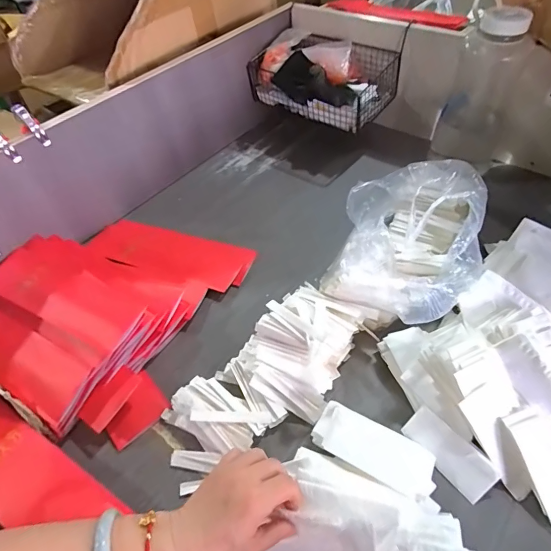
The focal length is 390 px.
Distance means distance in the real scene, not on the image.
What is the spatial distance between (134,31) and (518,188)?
72.4 cm

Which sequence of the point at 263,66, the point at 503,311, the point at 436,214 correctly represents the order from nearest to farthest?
the point at 503,311
the point at 436,214
the point at 263,66

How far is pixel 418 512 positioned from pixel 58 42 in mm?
1201

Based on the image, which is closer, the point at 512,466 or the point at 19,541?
the point at 19,541

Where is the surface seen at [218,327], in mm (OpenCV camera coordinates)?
(-82, 75, 554)

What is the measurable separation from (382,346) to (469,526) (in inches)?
8.05

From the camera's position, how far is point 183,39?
29.08 inches

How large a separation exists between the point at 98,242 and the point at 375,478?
0.56 metres

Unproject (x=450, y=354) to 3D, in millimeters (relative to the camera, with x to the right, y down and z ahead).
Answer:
(195, 88, 432)

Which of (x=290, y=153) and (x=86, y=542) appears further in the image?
(x=290, y=153)

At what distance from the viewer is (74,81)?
2.771 ft

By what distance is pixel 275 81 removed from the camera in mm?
792

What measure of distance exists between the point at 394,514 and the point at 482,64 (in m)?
0.66

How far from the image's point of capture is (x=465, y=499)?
1.317 feet

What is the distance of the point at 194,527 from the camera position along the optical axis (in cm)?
31.6

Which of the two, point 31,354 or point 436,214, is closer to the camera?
point 31,354

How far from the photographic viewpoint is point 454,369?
426 millimetres

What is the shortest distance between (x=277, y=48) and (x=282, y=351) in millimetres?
626

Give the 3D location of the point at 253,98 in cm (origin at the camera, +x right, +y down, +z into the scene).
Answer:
(-4.8, -38.8, 84.6)

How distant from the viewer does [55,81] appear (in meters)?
0.85

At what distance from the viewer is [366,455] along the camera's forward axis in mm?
409

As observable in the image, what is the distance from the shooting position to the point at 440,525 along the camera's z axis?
1.245 ft

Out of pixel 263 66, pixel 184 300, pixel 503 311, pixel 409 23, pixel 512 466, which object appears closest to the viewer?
pixel 512 466
